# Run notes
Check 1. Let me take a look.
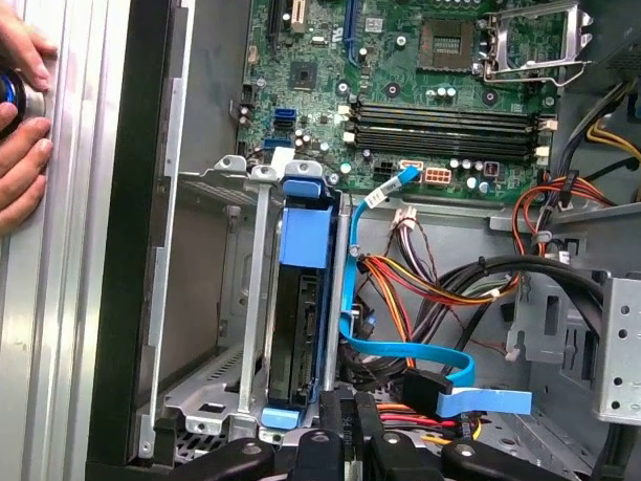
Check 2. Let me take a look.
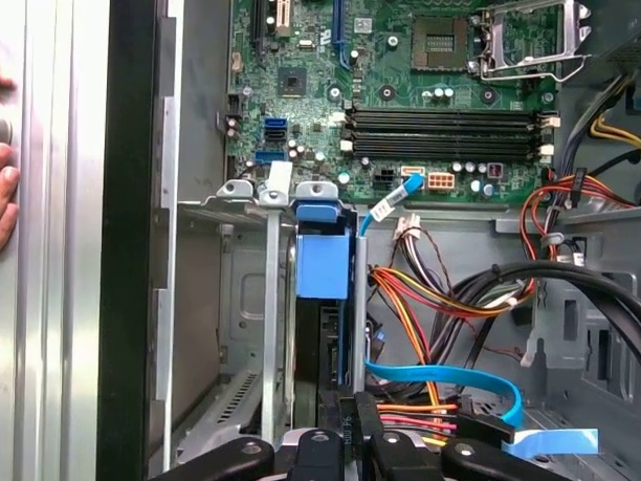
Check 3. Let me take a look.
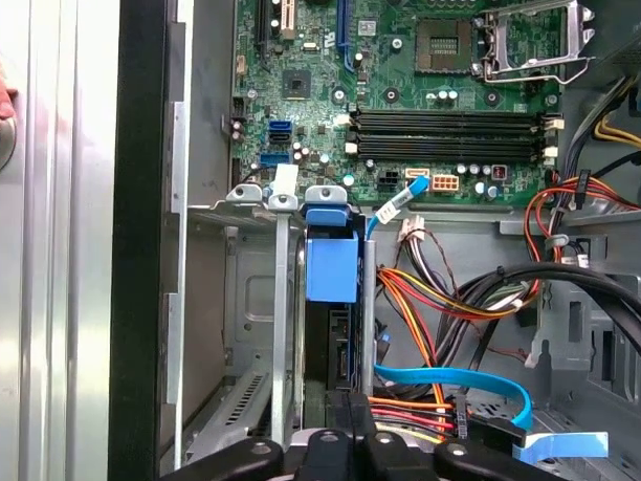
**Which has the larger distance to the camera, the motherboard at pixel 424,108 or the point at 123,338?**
The motherboard at pixel 424,108.

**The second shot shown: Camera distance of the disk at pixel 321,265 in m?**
0.171 metres.

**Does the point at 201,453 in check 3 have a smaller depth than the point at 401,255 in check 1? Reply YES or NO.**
YES.

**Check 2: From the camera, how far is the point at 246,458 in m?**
0.102 metres.

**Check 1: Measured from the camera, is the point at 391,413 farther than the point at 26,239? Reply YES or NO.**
NO.

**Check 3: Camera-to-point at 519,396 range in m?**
0.165 metres.

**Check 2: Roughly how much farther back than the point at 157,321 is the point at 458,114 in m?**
0.140 metres.

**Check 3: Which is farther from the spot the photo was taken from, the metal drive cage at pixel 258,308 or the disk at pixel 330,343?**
The metal drive cage.

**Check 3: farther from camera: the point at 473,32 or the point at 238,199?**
The point at 473,32.

